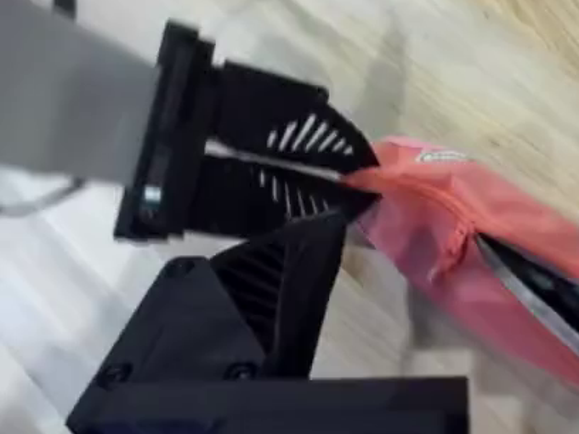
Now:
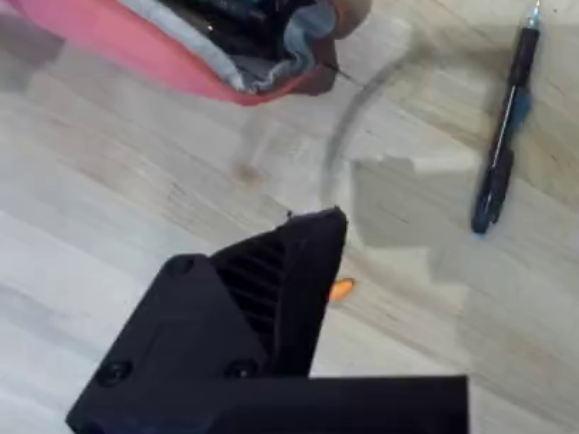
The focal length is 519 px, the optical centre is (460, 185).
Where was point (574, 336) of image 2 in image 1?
out of view
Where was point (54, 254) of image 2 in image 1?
out of view
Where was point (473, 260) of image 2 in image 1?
out of view
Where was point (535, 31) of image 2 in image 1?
out of view
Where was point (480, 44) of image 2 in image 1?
out of view
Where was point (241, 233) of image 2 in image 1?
out of view
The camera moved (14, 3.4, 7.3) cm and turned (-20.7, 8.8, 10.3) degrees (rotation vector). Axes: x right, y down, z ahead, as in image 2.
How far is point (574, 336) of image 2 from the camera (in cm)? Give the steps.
In image 1: out of view, so can't triangulate
Depth by eye ≈ 35.2 cm
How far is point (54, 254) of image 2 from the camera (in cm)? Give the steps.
In image 1: out of view, so can't triangulate
Depth by eye ≈ 33.0 cm
